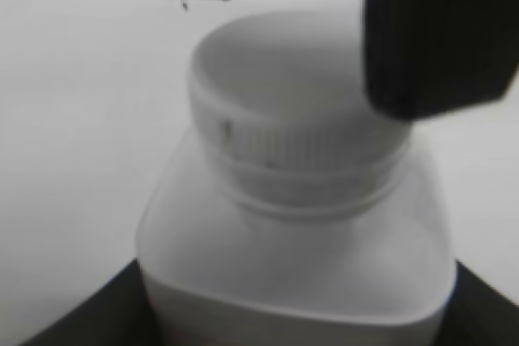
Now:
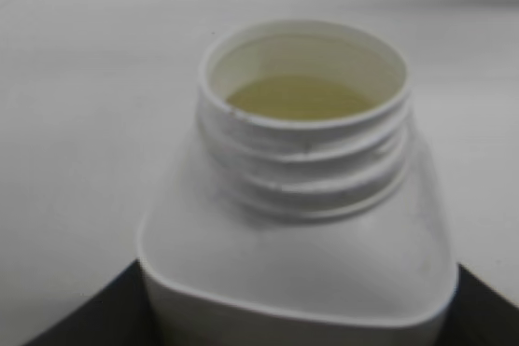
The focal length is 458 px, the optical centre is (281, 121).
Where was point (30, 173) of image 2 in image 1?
[42, 173]
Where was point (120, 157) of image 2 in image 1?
[131, 158]
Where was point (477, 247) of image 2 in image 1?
[488, 254]
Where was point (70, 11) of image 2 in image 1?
[82, 13]
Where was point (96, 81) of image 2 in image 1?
[108, 83]
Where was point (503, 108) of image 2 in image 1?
[515, 114]
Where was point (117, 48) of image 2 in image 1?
[128, 51]
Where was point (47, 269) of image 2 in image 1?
[57, 269]
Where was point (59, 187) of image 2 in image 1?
[70, 188]
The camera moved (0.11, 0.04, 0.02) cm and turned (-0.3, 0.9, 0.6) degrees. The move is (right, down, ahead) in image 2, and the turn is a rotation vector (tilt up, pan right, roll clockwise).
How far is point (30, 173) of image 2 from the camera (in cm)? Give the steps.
Same point in image 1: (42, 173)
Lens distortion: small
Corrected for the turn = (42, 173) rotated by (0.3, -0.9, -0.6) degrees = (33, 174)
Shift in x = 33 − 30 = 3 px, too small to triangulate
Depth ≈ 19.7 cm
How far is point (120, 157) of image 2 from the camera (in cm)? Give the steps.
Same point in image 1: (131, 158)
Lens distortion: small
Corrected for the turn = (131, 158) rotated by (0.3, -0.9, -0.6) degrees = (123, 157)
Shift in x = 123 − 120 = 3 px, too small to triangulate
Depth ≈ 20.5 cm
